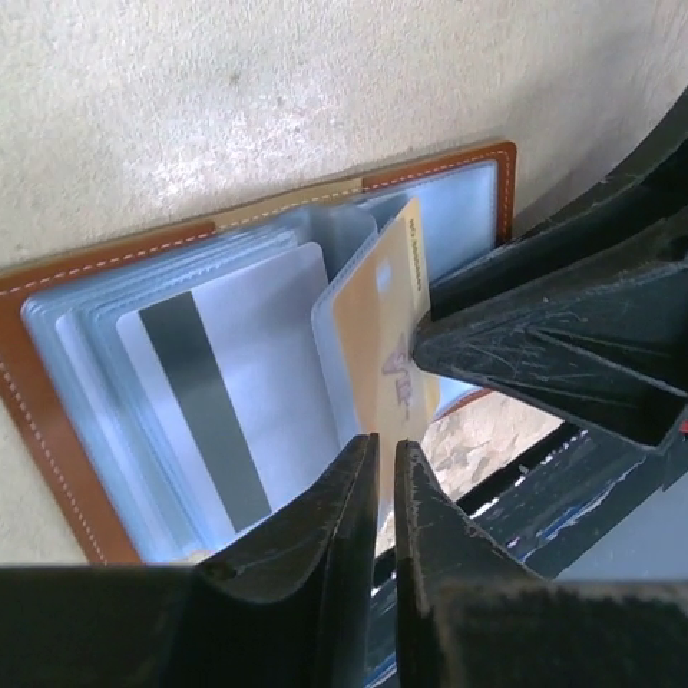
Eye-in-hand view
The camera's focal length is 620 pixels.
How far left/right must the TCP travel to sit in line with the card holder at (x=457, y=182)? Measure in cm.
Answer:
2.0 cm right
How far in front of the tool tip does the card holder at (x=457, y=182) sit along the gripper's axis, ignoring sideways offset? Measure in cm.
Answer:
8.5 cm
